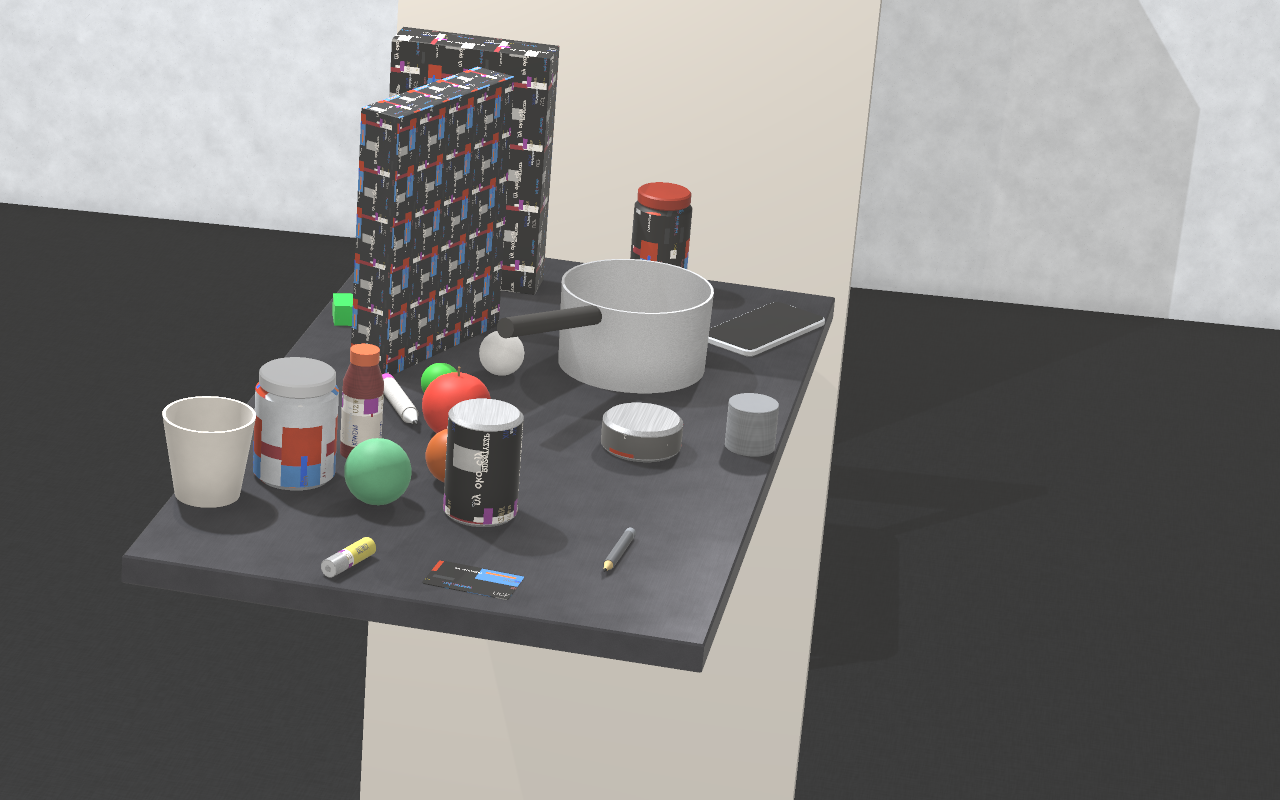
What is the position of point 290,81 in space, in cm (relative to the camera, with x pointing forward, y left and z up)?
(638.7, 71.8, 65.5)

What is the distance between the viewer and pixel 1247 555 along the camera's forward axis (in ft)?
17.661

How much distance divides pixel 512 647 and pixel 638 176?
67.8 centimetres

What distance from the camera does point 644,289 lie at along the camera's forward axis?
354.3 cm

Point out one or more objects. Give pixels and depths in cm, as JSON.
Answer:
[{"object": "pot", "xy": [627, 337], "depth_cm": 339.0}, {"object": "marker", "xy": [399, 400], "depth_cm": 330.3}]

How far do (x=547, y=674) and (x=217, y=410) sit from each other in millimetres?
1079

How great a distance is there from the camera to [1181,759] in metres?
4.686

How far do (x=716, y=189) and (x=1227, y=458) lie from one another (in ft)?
7.400

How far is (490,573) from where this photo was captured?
2.973m

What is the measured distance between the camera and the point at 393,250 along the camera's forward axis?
3344 mm

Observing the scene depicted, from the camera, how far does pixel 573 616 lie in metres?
2.905

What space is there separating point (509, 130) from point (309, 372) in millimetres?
500

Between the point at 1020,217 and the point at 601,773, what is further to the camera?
the point at 1020,217

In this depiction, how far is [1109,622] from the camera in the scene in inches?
200.74

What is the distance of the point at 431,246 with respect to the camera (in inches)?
134.07

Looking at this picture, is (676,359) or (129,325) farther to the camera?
(129,325)

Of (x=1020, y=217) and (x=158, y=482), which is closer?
(x=158, y=482)

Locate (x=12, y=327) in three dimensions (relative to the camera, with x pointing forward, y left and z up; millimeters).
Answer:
(5907, 1193, 138)
